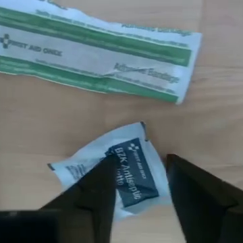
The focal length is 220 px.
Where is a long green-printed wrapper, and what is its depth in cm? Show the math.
Position in the image: (94, 50)
Edges: (80, 88), (94, 17)
Apparent size = sqrt((94 - 80)**2 + (88 - 17)**2) = 72 px
Actual size ~ 3.0 cm
Depth = focal length * actual size / apparent size = 220 * 3.0 / 72 = 9.2 cm
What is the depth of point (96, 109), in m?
0.104
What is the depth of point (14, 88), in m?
0.104
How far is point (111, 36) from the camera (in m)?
0.091
